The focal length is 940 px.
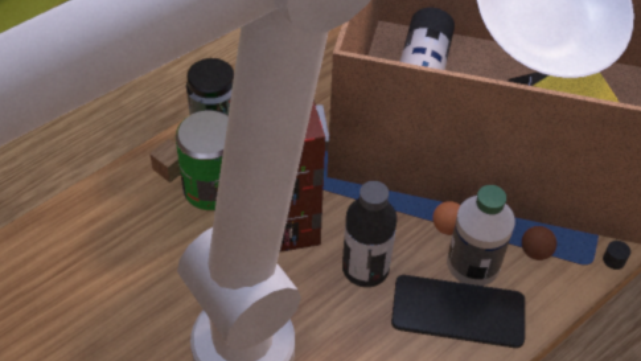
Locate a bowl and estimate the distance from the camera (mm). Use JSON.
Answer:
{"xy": [554, 3], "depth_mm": 1147}

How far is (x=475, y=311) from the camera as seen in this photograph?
42.35 inches

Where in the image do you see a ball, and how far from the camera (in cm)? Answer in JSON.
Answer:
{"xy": [446, 217], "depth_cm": 111.7}

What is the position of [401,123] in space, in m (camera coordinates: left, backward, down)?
(-0.091, -1.081, -0.065)

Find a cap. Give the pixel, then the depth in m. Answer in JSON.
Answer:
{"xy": [616, 254], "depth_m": 1.110}

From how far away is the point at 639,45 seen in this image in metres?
1.29

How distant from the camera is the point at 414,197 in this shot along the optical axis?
1.18 m

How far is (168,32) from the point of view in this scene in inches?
23.78

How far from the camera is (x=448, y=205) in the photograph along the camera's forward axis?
1.12m

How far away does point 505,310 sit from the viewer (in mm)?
1078

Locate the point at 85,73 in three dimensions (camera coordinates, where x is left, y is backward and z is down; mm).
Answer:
(150, -593, -68)

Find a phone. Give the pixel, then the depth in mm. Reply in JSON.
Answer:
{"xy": [459, 311], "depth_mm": 1075}

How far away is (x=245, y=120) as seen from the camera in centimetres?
73.7

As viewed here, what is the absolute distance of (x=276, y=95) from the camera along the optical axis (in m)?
0.71

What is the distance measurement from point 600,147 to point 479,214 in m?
0.15
